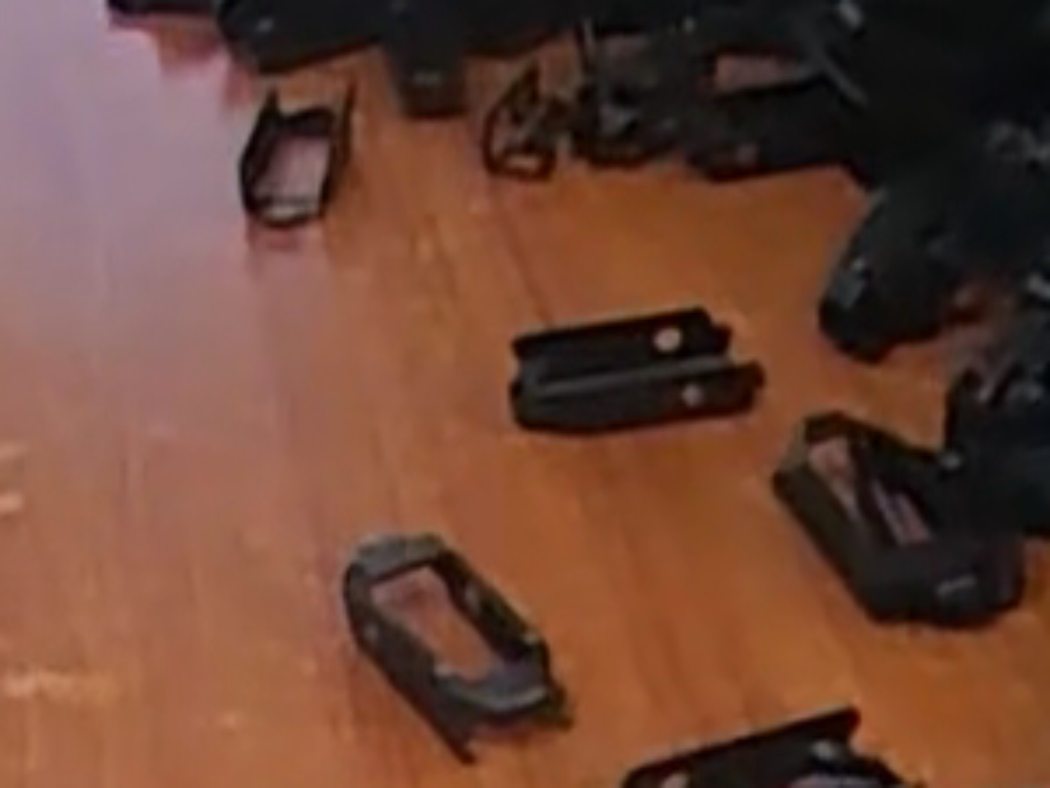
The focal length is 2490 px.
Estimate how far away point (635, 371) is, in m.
0.491
